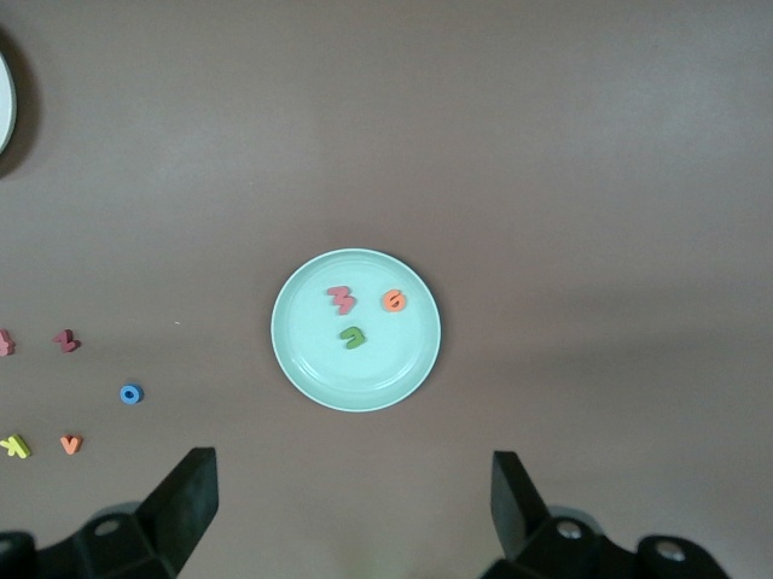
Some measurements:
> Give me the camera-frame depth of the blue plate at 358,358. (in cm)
57.4 cm
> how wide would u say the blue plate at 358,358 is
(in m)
0.197 m
